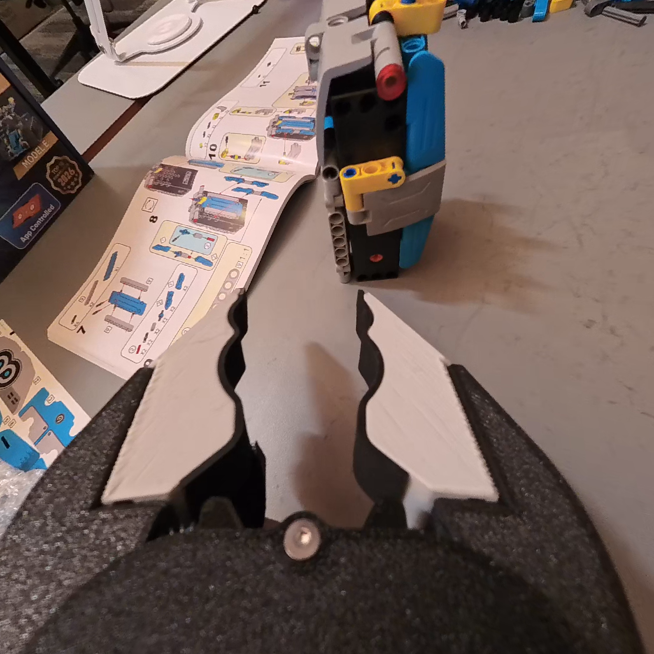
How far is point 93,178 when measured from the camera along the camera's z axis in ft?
0.976

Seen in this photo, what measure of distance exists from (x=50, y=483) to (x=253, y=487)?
107mm

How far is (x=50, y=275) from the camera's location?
0.811 ft

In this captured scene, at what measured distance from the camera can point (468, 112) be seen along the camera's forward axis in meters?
0.245

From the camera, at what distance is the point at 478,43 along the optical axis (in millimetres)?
280

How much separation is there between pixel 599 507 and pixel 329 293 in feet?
0.488

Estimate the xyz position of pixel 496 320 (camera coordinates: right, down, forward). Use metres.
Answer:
(0.084, -0.004, 0.173)

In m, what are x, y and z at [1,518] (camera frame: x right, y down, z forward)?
(-0.143, 0.084, 0.137)

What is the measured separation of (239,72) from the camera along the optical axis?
334mm

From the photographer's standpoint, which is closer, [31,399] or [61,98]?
[31,399]

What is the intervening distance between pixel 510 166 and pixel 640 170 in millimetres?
64

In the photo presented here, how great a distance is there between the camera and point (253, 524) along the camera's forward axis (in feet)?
0.486

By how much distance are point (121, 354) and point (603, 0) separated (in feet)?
1.411

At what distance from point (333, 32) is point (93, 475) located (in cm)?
14.0

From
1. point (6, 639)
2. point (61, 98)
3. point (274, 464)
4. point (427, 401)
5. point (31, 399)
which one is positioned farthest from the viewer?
point (61, 98)

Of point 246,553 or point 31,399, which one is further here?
point 31,399

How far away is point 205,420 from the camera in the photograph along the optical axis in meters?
0.075

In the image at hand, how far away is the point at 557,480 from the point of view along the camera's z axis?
0.067m

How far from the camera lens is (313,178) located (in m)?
0.239

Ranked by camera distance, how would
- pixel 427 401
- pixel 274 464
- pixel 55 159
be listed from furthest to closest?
pixel 55 159 → pixel 274 464 → pixel 427 401

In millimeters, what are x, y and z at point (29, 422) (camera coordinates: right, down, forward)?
(-182, 58, 192)

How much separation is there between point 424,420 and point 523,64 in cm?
30.8
